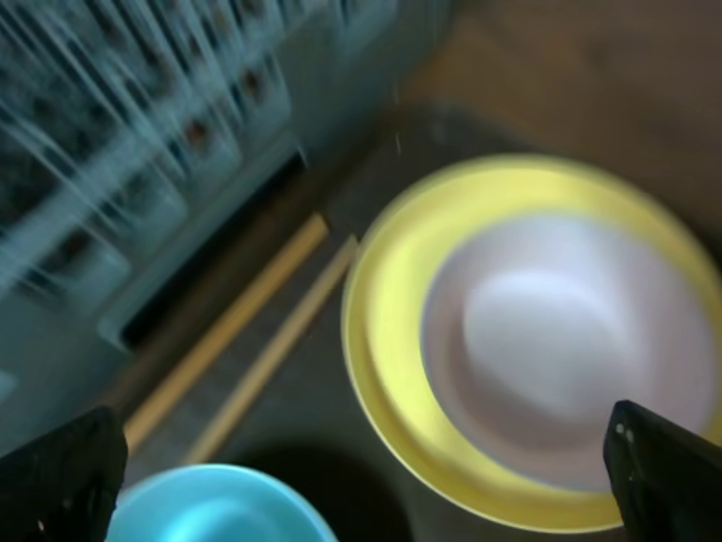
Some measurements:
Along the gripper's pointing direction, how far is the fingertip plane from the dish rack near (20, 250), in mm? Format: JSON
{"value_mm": 105}
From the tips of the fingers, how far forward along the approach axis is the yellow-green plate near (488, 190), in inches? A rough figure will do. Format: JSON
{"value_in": 8}
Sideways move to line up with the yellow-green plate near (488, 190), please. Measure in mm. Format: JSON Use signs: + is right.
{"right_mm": 75}
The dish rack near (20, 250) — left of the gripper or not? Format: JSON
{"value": true}
